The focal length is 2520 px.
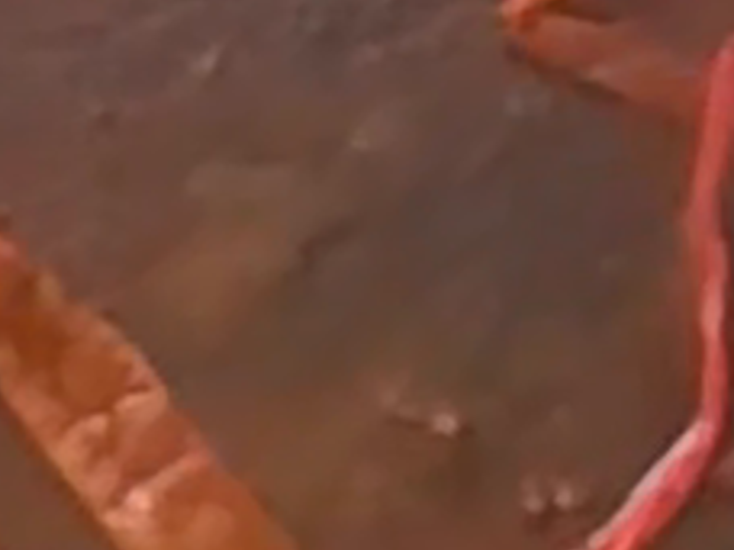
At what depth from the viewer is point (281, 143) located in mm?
453

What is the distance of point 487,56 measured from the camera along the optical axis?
0.453m

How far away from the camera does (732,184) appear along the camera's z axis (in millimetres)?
432

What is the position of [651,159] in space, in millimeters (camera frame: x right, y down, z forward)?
(50, -20, 438)

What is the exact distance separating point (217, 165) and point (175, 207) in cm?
1.1

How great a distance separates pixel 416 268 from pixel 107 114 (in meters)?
0.064

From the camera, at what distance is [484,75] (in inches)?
17.81

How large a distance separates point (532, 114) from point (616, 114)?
15mm

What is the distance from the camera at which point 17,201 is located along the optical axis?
17.90 inches

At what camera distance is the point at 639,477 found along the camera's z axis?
418 mm

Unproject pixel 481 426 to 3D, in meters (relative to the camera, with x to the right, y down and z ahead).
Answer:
(0.019, 0.026, 0.428)

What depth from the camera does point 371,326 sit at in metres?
0.437

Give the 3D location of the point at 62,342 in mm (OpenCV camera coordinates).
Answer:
(-51, 11, 428)

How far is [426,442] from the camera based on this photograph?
1.403ft

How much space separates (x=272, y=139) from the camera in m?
0.453
